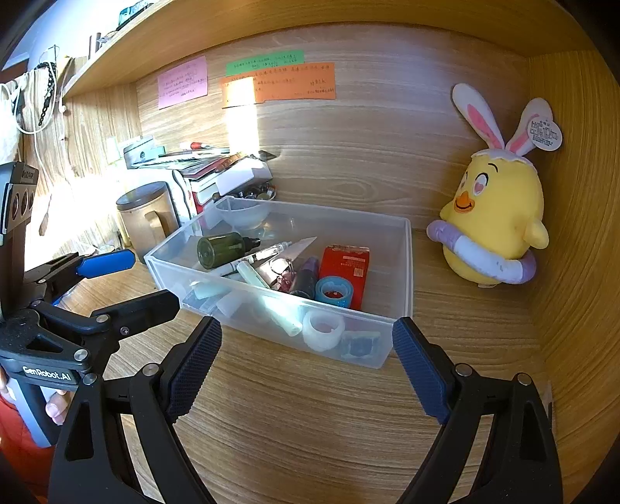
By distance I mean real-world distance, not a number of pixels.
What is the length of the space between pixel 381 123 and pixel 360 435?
38.5 centimetres

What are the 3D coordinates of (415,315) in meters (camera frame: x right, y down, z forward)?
(0.121, 0.064, 0.238)

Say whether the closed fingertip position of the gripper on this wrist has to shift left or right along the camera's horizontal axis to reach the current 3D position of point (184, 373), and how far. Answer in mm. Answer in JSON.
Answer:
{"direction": "left", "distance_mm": 41}

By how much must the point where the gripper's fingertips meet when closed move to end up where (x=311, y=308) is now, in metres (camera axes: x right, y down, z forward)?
(0.003, -0.001, 0.036)

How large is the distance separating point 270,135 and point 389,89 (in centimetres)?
21.3

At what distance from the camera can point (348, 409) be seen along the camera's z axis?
0.162 m

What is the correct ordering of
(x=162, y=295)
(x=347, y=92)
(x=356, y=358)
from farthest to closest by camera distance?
(x=347, y=92) > (x=356, y=358) > (x=162, y=295)

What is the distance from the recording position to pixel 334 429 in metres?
0.149

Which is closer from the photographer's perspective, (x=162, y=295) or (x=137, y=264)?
(x=162, y=295)

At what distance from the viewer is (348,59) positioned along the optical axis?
0.861 ft

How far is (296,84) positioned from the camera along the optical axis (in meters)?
0.309

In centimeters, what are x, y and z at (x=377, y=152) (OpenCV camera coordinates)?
(11.3, -16.3, 33.9)

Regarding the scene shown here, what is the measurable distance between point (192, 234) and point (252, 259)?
83 mm

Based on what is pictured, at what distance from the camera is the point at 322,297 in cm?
22.9

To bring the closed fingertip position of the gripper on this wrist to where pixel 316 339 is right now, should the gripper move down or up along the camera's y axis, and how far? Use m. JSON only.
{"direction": "down", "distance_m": 0.032}

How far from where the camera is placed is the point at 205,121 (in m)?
0.385

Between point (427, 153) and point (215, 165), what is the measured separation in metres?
0.343

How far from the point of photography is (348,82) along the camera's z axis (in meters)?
0.286

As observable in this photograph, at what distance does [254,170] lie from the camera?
35.5 cm

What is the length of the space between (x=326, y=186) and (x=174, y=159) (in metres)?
0.266

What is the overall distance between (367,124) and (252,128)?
19.8cm

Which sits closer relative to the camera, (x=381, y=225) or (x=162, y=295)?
(x=162, y=295)

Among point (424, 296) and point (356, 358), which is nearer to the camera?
point (356, 358)

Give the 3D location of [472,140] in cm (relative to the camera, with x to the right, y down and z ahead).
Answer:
(25.6, -17.8, 26.7)

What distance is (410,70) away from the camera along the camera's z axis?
0.799ft

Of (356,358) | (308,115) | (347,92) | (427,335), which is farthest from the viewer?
(308,115)

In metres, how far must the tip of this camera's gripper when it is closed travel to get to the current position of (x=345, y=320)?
0.042
